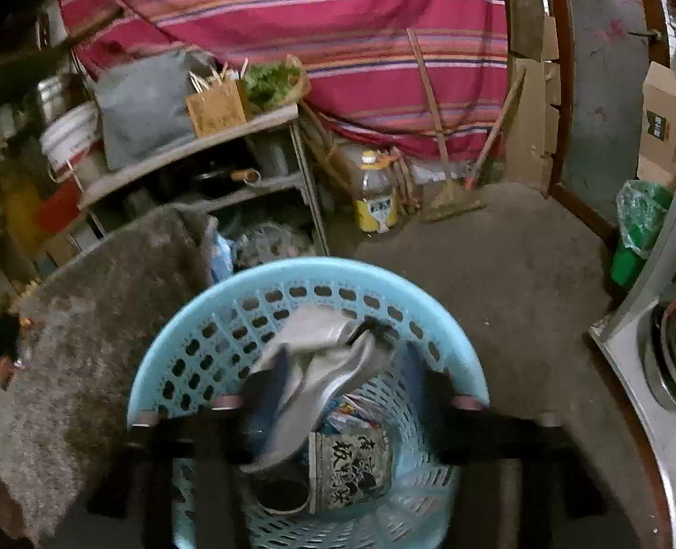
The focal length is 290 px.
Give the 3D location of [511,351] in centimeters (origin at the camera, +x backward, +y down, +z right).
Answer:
(-66.3, 21.4, 47.7)

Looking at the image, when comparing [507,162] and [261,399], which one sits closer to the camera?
[261,399]

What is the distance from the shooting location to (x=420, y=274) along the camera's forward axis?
93.2cm

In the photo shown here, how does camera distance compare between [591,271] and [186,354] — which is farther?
[591,271]

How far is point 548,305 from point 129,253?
1071mm

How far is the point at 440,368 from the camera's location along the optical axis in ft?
0.62

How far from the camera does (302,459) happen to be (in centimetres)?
24.7

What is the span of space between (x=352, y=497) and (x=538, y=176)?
61.83 inches

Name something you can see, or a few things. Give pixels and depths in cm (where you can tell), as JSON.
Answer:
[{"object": "grey table", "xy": [90, 317]}, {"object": "light blue plastic basket", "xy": [298, 266], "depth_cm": 24.7}, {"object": "green bag", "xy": [641, 228]}, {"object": "white crumpled wad", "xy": [316, 367]}, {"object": "printed packet", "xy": [349, 469], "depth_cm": 24.9}, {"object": "black ribbed cup", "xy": [281, 495], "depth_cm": 22.4}]

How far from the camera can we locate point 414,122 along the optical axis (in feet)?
3.44

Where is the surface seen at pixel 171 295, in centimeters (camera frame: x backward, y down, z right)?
(-28.9, 2.4, -19.3)

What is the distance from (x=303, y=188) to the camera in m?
0.78

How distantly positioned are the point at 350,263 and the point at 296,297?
0.213ft

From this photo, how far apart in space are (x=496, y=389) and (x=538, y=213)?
0.91 metres

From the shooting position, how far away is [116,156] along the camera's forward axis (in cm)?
74.7

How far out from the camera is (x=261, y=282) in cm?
25.1

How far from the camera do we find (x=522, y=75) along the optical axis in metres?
0.89

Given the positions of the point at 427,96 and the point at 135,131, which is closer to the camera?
the point at 135,131
